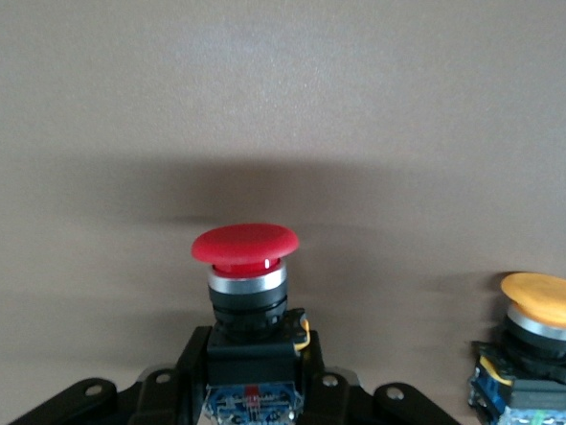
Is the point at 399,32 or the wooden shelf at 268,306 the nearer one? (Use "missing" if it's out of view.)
missing
Locate a red-capped button and estimate the distance from the camera (cm). (Use "missing" if it's out of view.)
244,247, 12.8 cm
Where in the image do you see an orange-capped button, and how far from the camera (in cm)? (Use "missing" if it's out of view.)
542,301, 15.9 cm
